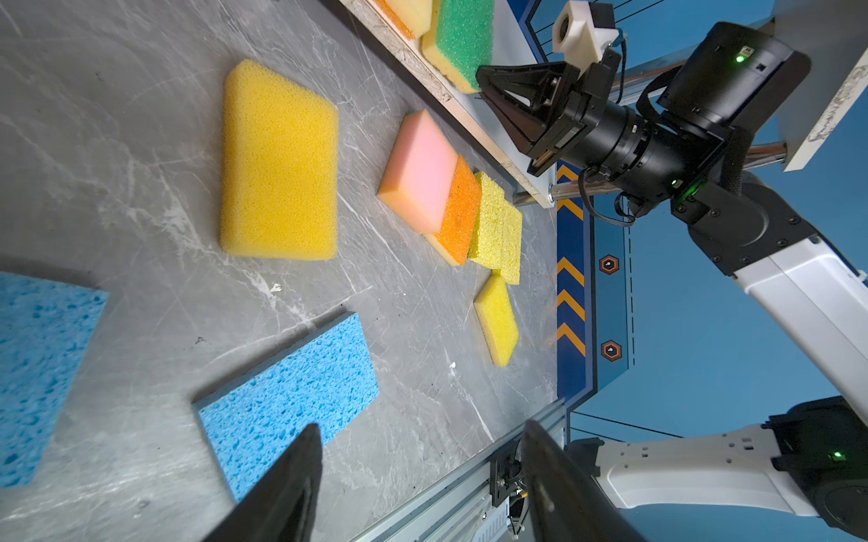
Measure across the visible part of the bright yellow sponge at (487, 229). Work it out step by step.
Physical size ≈ 12.4 cm
Edge pixels: (484, 266), (492, 180)
Size in pixels = √((492 - 484)² + (266 - 180)²) = 86 px
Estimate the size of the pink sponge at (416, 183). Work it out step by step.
Physical size ≈ 10.4 cm
Edge pixels: (405, 221), (436, 124)
Size in pixels = √((436 - 405)² + (221 - 124)²) = 102 px
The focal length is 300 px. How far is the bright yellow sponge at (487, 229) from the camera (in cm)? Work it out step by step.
Depth = focal length · physical size / size in pixels = 300 · 12.4 / 86 = 43.3 cm
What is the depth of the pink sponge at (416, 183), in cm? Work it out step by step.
Depth = focal length · physical size / size in pixels = 300 · 10.4 / 102 = 30.6 cm
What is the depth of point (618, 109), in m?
0.262
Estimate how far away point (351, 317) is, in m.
0.253
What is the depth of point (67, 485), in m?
0.141
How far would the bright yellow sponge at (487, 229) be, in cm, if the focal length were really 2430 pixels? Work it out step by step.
Depth = focal length · physical size / size in pixels = 2430 · 12.4 / 86 = 350.4 cm
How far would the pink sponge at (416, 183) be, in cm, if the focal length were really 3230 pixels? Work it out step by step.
Depth = focal length · physical size / size in pixels = 3230 · 10.4 / 102 = 329.3 cm
